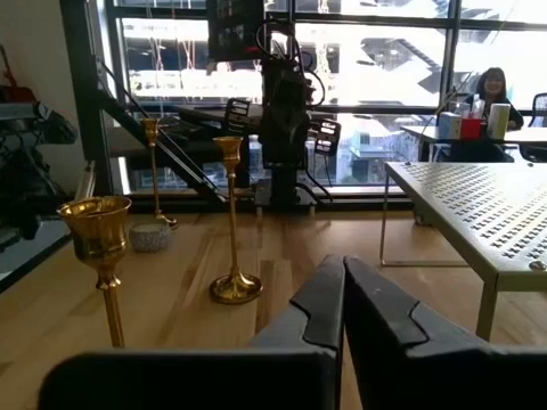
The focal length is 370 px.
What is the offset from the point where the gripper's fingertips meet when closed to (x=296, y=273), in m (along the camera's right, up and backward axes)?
(0.012, -0.078, -0.412)

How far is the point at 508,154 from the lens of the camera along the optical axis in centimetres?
234.0

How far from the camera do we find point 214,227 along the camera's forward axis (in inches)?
27.42

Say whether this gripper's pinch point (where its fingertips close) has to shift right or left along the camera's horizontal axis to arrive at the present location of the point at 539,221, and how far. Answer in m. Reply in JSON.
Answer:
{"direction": "right", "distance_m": 0.189}

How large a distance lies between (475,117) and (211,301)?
7.627 ft

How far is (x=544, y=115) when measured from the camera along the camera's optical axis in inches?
131.65

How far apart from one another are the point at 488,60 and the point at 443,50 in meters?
0.47

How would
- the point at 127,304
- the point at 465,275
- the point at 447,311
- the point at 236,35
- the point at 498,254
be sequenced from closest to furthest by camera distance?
the point at 498,254 → the point at 447,311 → the point at 127,304 → the point at 465,275 → the point at 236,35

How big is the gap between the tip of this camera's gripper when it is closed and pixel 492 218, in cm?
23.5

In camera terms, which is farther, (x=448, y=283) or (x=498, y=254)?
(x=448, y=283)

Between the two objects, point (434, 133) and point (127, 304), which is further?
point (434, 133)

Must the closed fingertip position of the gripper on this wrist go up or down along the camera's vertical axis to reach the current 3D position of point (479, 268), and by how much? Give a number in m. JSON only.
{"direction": "down", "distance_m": 0.021}

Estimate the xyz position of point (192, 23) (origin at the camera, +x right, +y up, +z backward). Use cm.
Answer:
(-68.2, 154.2, -320.7)

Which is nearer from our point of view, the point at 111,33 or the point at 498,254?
the point at 498,254

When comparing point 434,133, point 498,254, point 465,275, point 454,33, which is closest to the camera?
point 498,254

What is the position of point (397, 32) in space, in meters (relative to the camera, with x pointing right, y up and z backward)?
(1.091, 1.524, -3.148)

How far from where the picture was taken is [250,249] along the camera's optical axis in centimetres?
59.9

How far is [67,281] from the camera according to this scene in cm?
51.5

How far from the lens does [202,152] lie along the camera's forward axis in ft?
3.90

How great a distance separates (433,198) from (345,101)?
3170 millimetres

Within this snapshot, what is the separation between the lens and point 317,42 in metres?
3.22

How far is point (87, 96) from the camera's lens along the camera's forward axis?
0.71m

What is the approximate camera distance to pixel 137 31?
326.7cm

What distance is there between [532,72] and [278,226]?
12.389 ft

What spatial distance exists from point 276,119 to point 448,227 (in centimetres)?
35.0

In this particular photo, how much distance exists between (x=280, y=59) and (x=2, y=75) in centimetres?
358.7

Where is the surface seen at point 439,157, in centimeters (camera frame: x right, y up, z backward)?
(121.3, 34.6, -258.4)
